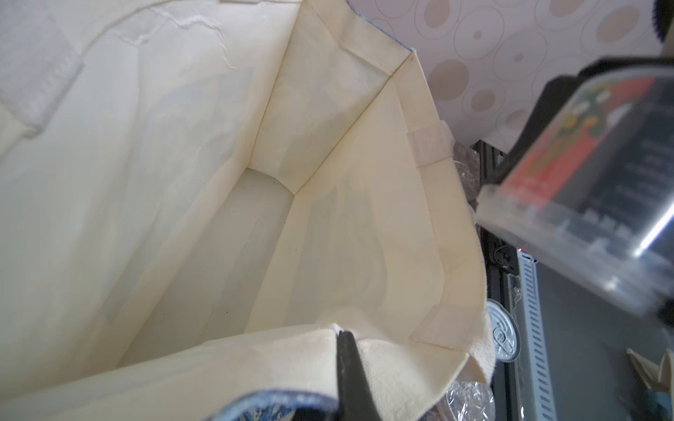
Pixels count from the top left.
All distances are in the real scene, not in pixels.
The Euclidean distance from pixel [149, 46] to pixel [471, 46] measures 0.70 m.
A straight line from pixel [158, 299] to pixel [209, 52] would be 0.26 m long.
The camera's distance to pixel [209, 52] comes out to 0.17 m.
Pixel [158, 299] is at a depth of 0.28 m.
